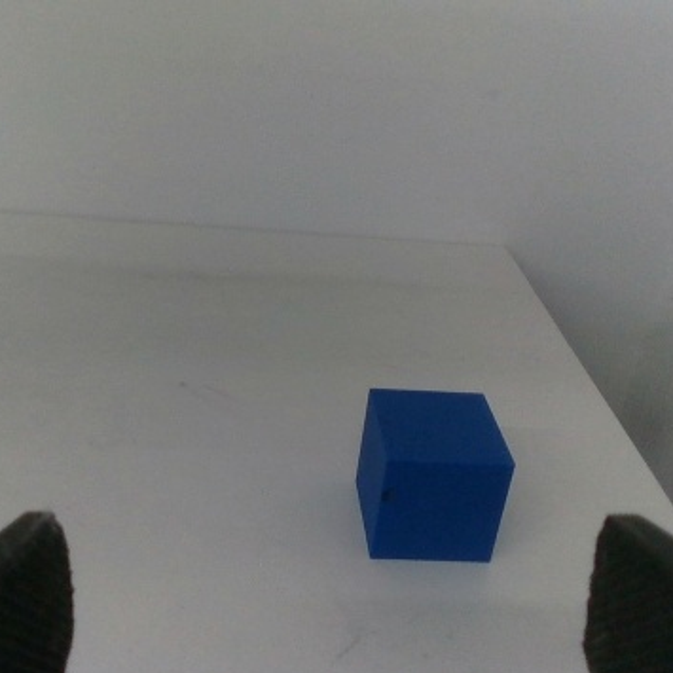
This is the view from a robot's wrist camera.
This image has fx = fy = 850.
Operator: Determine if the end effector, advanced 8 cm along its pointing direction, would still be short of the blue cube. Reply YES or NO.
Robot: YES.
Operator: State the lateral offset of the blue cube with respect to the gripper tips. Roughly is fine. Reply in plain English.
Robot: 5 cm right, roughly.
